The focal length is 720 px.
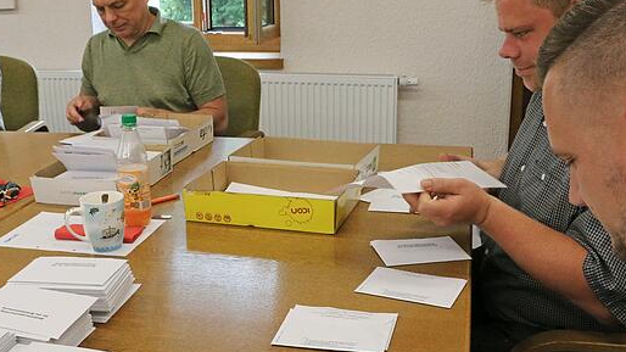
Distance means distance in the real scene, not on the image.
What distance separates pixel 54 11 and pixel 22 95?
119 cm

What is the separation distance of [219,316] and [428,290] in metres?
0.38

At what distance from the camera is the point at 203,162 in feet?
7.10

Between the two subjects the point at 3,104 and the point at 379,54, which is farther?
the point at 379,54

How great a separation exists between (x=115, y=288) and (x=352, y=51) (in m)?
2.64

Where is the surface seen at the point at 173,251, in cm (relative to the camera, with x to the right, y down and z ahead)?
(-29, 16, 148)

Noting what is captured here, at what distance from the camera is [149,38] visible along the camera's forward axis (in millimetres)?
2779

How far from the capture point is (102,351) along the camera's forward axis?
1.05 m

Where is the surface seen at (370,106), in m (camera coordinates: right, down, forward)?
(0.29, -0.35, 3.66)

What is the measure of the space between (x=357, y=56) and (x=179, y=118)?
156 centimetres

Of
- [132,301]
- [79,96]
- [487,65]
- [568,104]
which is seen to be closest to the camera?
[568,104]

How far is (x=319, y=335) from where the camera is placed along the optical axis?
1128 mm

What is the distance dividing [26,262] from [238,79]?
162 cm

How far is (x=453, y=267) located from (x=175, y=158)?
103cm

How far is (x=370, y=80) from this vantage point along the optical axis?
3621 millimetres

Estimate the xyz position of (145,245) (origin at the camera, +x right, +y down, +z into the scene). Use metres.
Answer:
(-0.35, 0.15, 1.52)

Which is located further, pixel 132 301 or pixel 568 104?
pixel 132 301

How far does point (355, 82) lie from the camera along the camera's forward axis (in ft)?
12.0

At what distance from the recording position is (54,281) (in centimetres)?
126

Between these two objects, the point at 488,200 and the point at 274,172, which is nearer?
the point at 488,200

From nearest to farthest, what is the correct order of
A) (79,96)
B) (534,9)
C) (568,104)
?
(568,104), (534,9), (79,96)

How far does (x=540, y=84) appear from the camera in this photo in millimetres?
985

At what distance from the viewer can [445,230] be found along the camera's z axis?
1603mm
